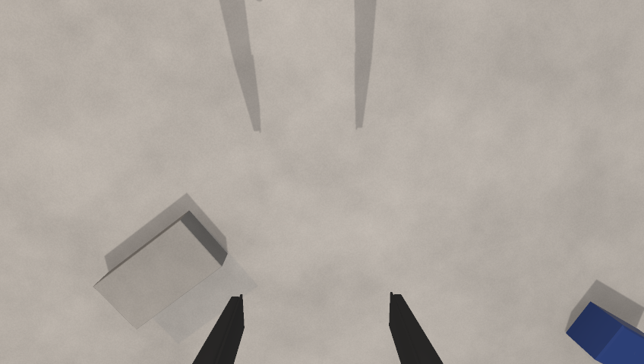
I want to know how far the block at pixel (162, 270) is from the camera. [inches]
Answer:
The range from the camera to the block at pixel (162, 270) is 8.2 inches.
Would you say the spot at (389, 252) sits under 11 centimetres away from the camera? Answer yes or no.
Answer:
No.
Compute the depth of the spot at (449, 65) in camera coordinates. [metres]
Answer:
In this image, the depth of the spot at (449, 65) is roughly 0.209 metres.
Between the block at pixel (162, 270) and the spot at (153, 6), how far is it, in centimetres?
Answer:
The block at pixel (162, 270) lies at a distance from the spot at (153, 6) of about 13.6 centimetres.
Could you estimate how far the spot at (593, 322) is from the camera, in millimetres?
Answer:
The range from the camera to the spot at (593, 322) is 237 millimetres.
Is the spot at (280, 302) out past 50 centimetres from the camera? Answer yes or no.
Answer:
No.
